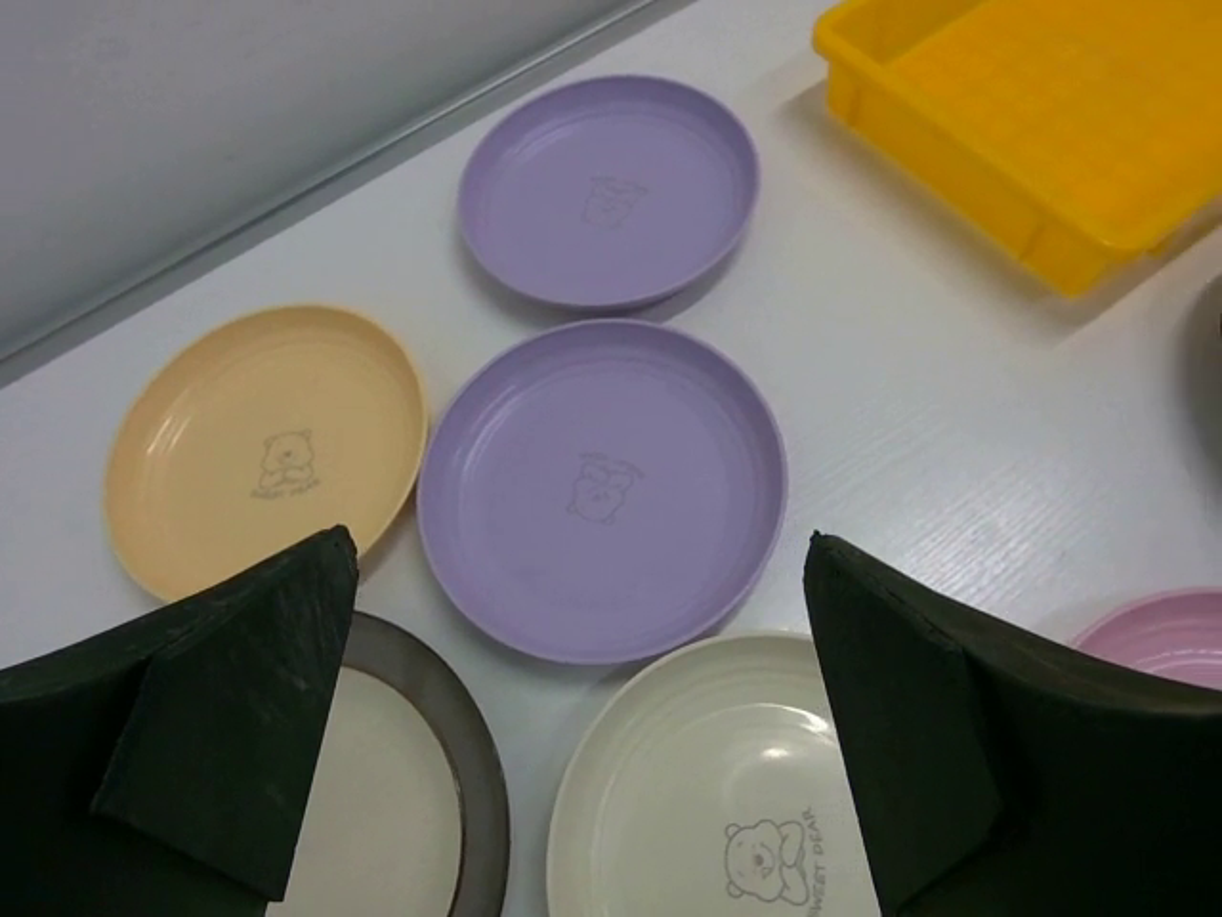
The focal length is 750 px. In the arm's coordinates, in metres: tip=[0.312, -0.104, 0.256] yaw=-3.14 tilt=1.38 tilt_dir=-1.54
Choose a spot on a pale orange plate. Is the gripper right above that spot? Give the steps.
Pale orange plate: pixel (281, 430)
Going straight down, the gripper lands at: (681, 739)
Error right in the image ≈ -0.236 m
Error up in the image ≈ 0.182 m
Image right, in the arm's axes = (cos(yaw), sin(yaw)) = (cos(-3.14), sin(-3.14)) = (-1.000, -0.002)
Image up, in the arm's axes = (-sin(yaw), cos(yaw)) = (0.002, -1.000)
Move = error right · image right + error up · image up = -0.236 · (-1.000, -0.002) + 0.182 · (0.002, -1.000) = (0.236, -0.182) m
Target = tip + move = (0.312, -0.104) + (0.236, -0.182) = (0.548, -0.286) m
Distance to move = √(0.236² + (-0.182)²) = 0.298 m
Lined up (within 0.02 m)? 0.298 ≥ 0.02, so no
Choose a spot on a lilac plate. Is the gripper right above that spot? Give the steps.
Lilac plate: pixel (600, 491)
Going straight down, the gripper lands at: (681, 739)
Error right in the image ≈ -0.039 m
Error up in the image ≈ 0.132 m
Image right, in the arm's axes = (cos(yaw), sin(yaw)) = (cos(-3.14), sin(-3.14)) = (-1.000, -0.002)
Image up, in the arm's axes = (-sin(yaw), cos(yaw)) = (0.002, -1.000)
Move = error right · image right + error up · image up = -0.039 · (-1.000, -0.002) + 0.132 · (0.002, -1.000) = (0.039, -0.132) m
Target = tip + move = (0.312, -0.104) + (0.039, -0.132) = (0.351, -0.236) m
Distance to move = √(0.039² + (-0.132)²) = 0.138 m
Lined up (within 0.02 m)? 0.138 ≥ 0.02, so no
